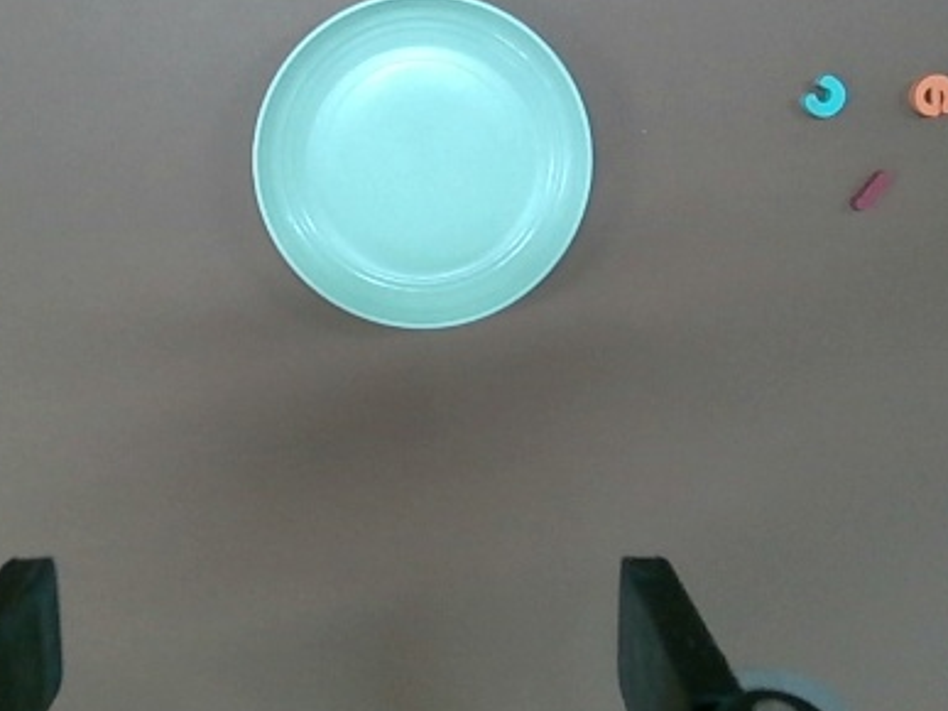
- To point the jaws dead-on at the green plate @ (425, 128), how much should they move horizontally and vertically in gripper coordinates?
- right: 2.3 cm, up: 8.0 cm
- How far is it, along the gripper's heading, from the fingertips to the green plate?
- roughly 41.5 cm
